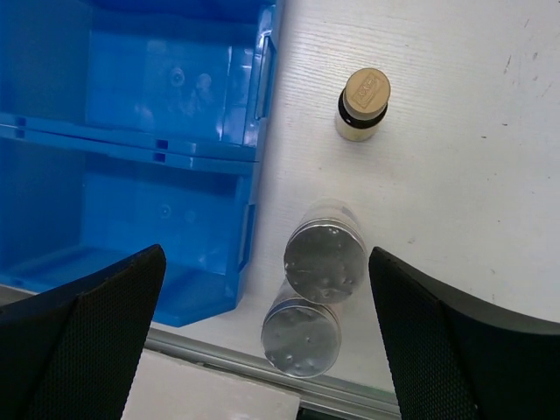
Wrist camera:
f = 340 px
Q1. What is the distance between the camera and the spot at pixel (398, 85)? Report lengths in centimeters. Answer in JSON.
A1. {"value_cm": 34.2}

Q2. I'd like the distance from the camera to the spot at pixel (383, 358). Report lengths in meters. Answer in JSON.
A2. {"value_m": 0.388}

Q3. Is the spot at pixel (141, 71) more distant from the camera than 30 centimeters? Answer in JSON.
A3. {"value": true}

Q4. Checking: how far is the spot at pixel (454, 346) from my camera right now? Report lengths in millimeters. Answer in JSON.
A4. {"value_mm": 76}

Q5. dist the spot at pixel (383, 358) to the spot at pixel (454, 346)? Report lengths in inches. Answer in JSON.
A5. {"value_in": 13.7}

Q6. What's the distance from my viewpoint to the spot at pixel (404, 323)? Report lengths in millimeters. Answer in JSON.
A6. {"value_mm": 106}

